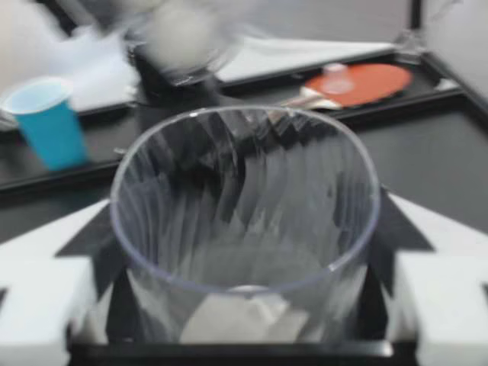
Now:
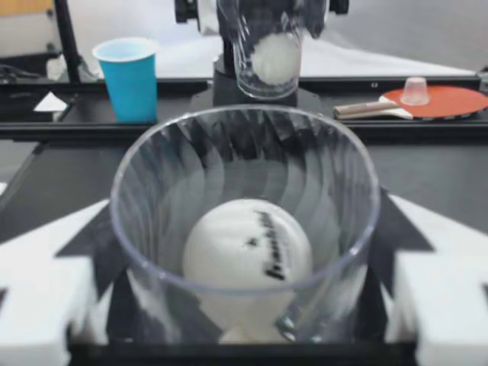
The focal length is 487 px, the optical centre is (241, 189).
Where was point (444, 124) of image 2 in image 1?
[374, 109]
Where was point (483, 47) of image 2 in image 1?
[394, 19]
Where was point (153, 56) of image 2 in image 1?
[69, 97]
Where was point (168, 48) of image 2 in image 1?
[84, 72]
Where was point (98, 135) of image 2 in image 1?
[30, 189]
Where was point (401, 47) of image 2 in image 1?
[316, 30]
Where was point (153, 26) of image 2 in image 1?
[63, 53]
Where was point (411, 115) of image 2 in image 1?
[339, 105]
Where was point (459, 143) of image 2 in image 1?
[388, 125]
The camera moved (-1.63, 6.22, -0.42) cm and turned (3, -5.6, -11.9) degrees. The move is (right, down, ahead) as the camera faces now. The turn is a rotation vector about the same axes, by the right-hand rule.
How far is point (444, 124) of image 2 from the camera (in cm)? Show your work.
Match in image 1: (374, 109)
Lens distortion: small
Without the rotation = (374, 109) rotated by (-3, 5.6, 11.9) degrees = (437, 167)
Disparity in y = 167 - 124 = 43 px
Pixels from centre = 167 - 189 = -22 px
Depth = (focal length * move down - pixels from centre * move ahead) / disparity = (487 * 6.22 - (-22) * (-0.42)) / 43 = (3029.14 - 9.24) / 43 = 3019.9 / 43 = 70.2 cm
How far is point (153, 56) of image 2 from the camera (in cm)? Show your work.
Match in image 1: (69, 97)
Lens distortion: small
Without the rotation = (69, 97) rotated by (-3, 5.6, 11.9) degrees = (141, 98)
Disparity in y = 98 - 56 = 42 px
Pixels from centre = 98 - 189 = -91 px
Depth = (focal length * move down - pixels from centre * move ahead) / disparity = (487 * 6.22 - (-91) * (-0.42)) / 42 = (3029.14 - 38.22) / 42 = 2990.92 / 42 = 71.2 cm
